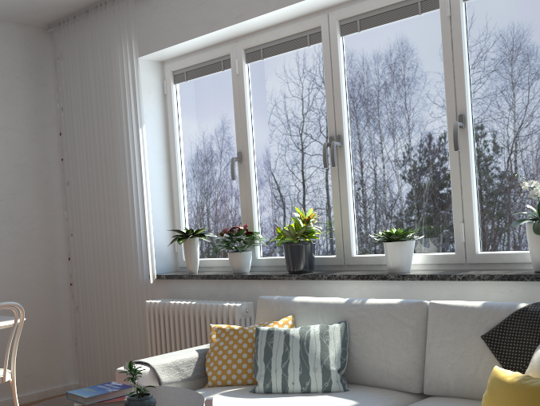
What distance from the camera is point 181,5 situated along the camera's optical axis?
4.65 m

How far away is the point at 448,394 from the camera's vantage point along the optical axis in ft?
9.65

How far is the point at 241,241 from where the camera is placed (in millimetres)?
4392

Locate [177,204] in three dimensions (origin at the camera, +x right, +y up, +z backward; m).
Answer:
(-0.66, -0.02, -5.06)

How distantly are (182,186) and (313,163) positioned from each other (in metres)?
1.21

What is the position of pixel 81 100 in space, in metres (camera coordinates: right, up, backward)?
(-1.40, 0.76, -5.30)

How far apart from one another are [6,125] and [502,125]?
3683mm

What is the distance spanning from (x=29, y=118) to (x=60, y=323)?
1.62 meters

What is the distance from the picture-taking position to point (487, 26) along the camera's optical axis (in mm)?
3504

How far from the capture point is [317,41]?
13.8 ft

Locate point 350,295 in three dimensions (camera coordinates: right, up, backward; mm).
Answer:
(432, -495, -3781)

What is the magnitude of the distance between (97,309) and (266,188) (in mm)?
1704

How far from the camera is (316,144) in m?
4.24

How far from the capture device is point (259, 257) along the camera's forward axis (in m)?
4.54

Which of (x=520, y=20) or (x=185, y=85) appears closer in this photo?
(x=520, y=20)

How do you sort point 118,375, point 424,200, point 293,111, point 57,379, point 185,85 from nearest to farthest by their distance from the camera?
point 118,375
point 424,200
point 293,111
point 185,85
point 57,379

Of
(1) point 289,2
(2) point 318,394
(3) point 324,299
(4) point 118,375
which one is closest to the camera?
(2) point 318,394

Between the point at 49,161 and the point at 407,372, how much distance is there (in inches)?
143

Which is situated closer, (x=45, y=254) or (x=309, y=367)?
(x=309, y=367)

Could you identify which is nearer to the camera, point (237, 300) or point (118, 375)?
point (118, 375)

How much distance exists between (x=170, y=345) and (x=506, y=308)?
233cm

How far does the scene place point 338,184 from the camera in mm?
4092

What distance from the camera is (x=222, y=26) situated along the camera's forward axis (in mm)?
4399
